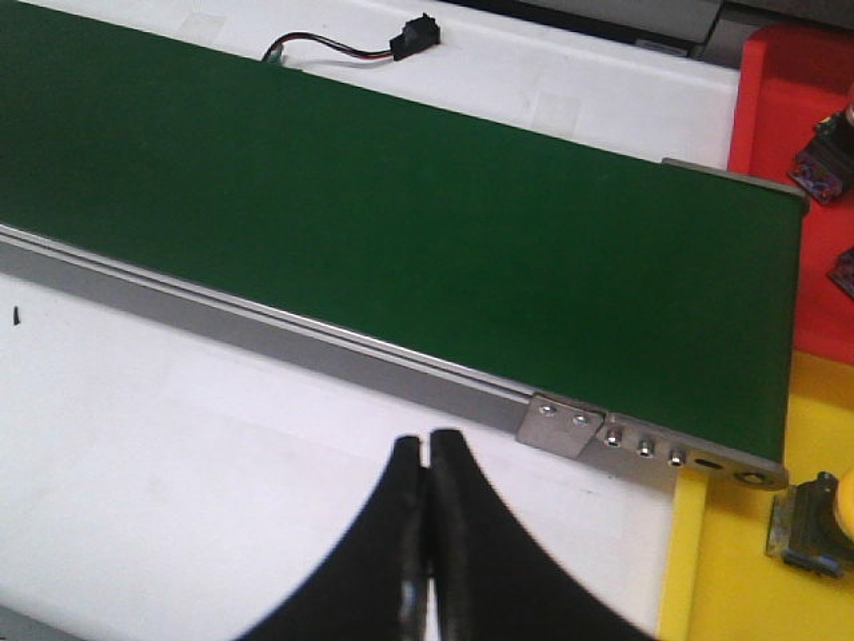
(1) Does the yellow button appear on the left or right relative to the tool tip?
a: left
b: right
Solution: b
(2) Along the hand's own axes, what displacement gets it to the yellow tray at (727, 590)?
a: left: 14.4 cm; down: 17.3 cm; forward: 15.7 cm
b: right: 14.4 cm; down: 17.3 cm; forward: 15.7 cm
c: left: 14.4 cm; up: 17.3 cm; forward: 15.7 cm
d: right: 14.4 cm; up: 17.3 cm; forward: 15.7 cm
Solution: b
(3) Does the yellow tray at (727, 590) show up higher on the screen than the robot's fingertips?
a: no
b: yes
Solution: a
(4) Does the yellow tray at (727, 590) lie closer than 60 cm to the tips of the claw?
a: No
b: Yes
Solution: b
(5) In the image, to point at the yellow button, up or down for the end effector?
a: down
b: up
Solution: a
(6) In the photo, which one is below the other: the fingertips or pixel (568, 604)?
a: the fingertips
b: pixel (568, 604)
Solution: b
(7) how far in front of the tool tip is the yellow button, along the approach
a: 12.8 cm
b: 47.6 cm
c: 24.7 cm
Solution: a
